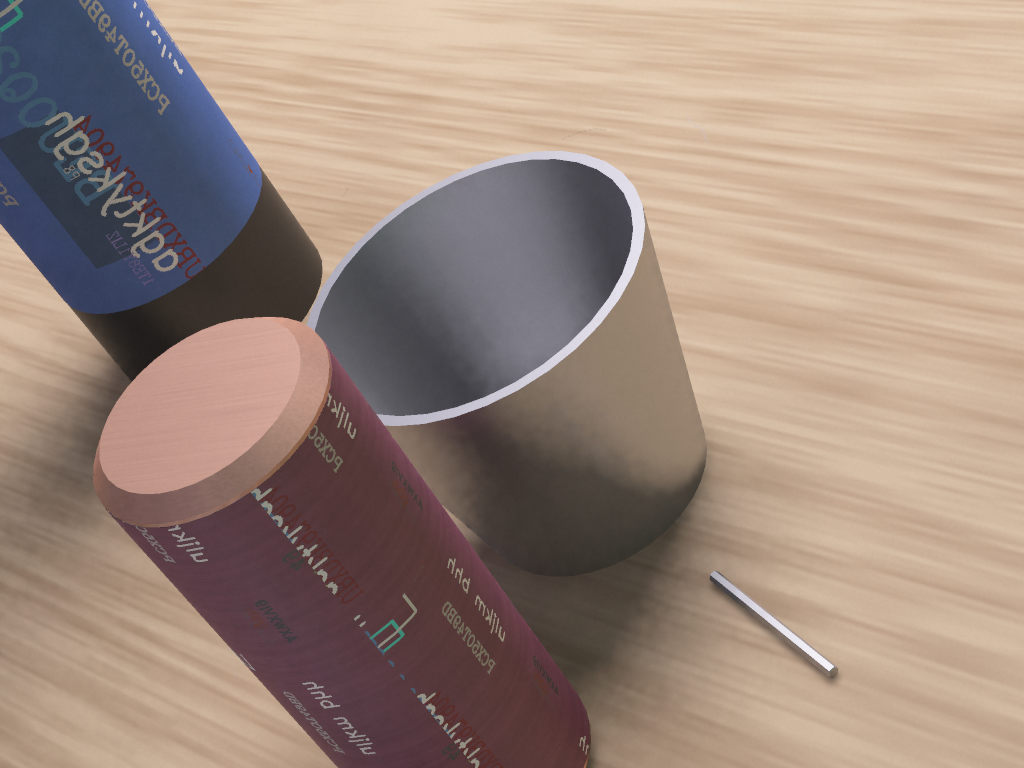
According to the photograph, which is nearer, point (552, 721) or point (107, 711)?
point (552, 721)

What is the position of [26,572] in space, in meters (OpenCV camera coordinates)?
(-0.150, 0.058, 0.586)

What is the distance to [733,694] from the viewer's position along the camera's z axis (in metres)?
0.436

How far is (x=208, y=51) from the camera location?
77.3cm

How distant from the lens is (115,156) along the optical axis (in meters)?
0.553

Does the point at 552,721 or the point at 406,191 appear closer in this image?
the point at 552,721

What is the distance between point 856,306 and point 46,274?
0.825ft

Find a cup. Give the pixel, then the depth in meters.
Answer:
(497, 317), 0.509 meters

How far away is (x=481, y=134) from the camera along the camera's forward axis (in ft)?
2.107

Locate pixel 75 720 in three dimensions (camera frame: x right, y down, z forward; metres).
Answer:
(-0.122, 0.094, 0.529)

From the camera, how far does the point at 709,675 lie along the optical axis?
443mm

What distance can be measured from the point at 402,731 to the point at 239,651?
0.038 metres

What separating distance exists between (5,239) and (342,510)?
41.8 centimetres

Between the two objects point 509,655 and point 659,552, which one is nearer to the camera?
point 509,655

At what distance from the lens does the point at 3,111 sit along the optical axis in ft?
1.756

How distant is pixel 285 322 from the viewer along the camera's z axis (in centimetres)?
37.6

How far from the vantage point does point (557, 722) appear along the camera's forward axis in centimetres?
42.5

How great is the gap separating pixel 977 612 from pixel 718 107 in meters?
0.223
